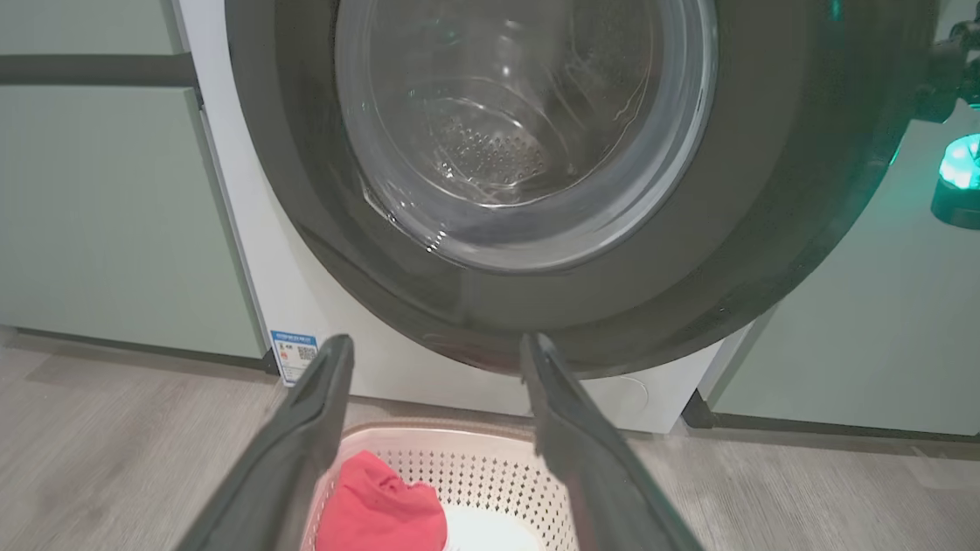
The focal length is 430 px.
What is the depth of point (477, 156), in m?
0.447
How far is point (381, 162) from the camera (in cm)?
45.6
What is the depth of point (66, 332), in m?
0.686
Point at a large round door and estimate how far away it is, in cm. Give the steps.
Position in the image: (768, 211)
Edges: (273, 186), (878, 186)
Size in the image = 878 - 273 = 605 px
Real size ≈ 52.4 cm
Depth = focal length * real size / size in the image = 430 * 52.4 / 605 = 37.2 cm
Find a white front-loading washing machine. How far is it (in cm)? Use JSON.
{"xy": [252, 237], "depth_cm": 51.5}
